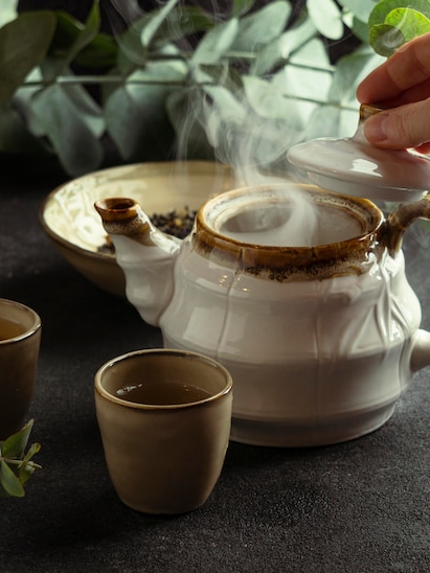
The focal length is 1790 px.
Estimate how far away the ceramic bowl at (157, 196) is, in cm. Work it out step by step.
Edge pixels: (97, 286), (221, 163)
Real span ~ 12.4 cm
Apparent span = sqrt((221 - 97)**2 + (286 - 163)**2) = 175 px
Distance = focal length * real span / apparent span = 1790 * 12.4 / 175 = 126.8 cm
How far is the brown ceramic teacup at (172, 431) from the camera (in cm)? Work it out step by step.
Edge pixels: (163, 349), (163, 515)
Real span ~ 8.4 cm
Apparent span = 515 - 349 = 166 px
Distance = focal length * real span / apparent span = 1790 * 8.4 / 166 = 90.6 cm
